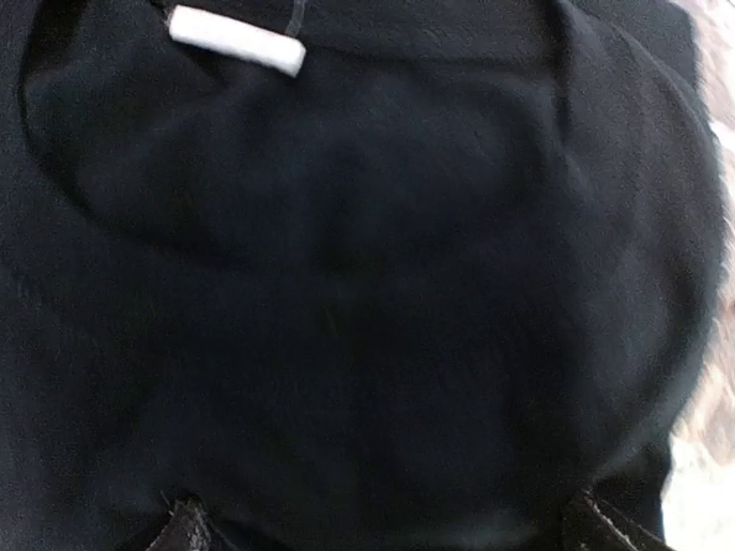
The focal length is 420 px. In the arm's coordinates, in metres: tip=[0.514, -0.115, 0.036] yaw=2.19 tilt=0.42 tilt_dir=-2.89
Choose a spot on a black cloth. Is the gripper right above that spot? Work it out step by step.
Black cloth: pixel (376, 303)
Spot straight below the gripper: (387, 522)
Offset right in the image ≈ -0.002 m
Offset up in the image ≈ 0.053 m
Image right, in the arm's axes = (cos(yaw), sin(yaw)) = (cos(2.19), sin(2.19)) = (-0.580, 0.814)
Image up, in the arm's axes = (-sin(yaw), cos(yaw)) = (-0.814, -0.580)
Move = offset right · image right + offset up · image up = -0.002 · (-0.580, 0.814) + 0.053 · (-0.814, -0.580) = (-0.042, -0.032) m
Goal = tip + move = (0.514, -0.115) + (-0.042, -0.032) = (0.472, -0.147) m
Length of the move = √((-0.042)² + (-0.032)²) = 0.053 m
Lined up (within 0.02 m)? 0.053 ≥ 0.02, so no
